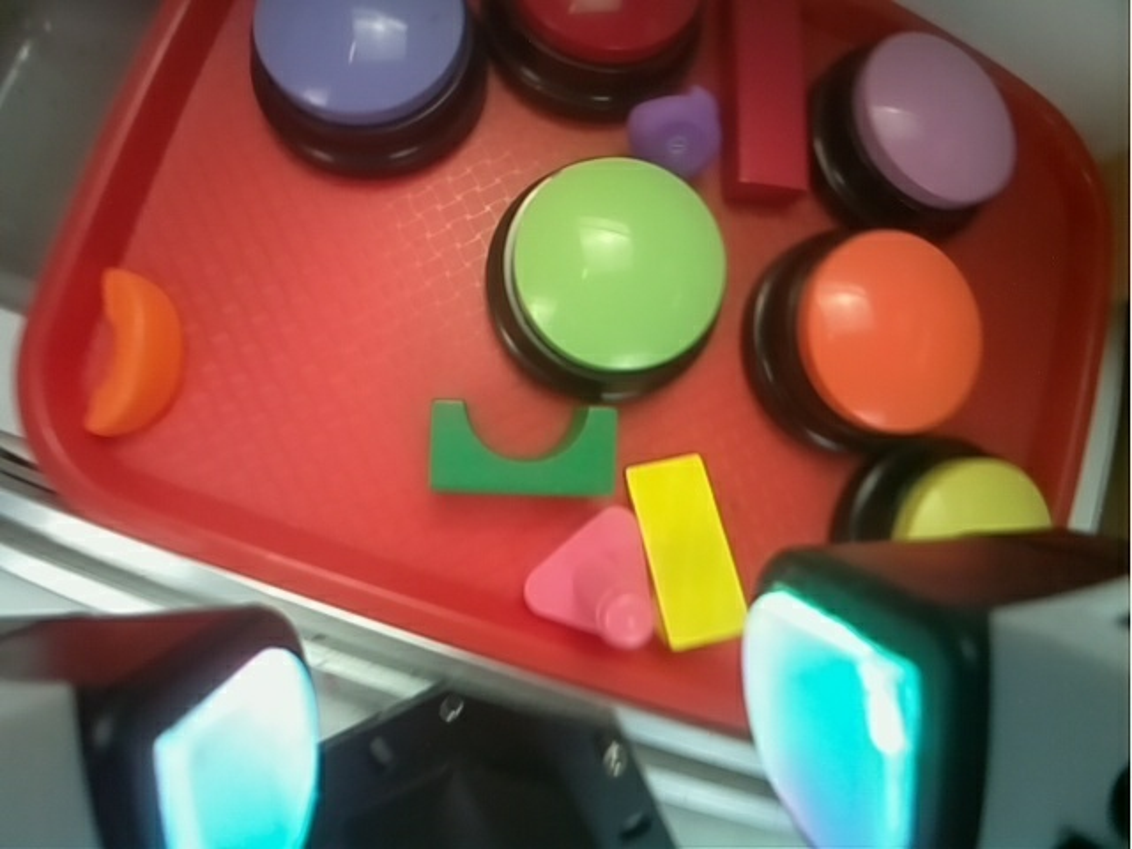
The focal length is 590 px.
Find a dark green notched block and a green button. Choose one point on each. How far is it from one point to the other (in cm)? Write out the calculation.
Dark green notched block: at (579, 469), depth ≈ 19.0 cm
Green button: at (619, 260), depth ≈ 18.7 cm
Gap across the image ≈ 6.8 cm
Depth gap = 19.0 - 18.7 = 0.3 cm
Straight-line distance = sqrt(gap across the image^2 + depth gap^2) = sqrt(6.8^2 + 0.3^2) = 6.8 cm
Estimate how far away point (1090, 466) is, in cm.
24.8
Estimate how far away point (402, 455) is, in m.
0.212
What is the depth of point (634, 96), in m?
0.213
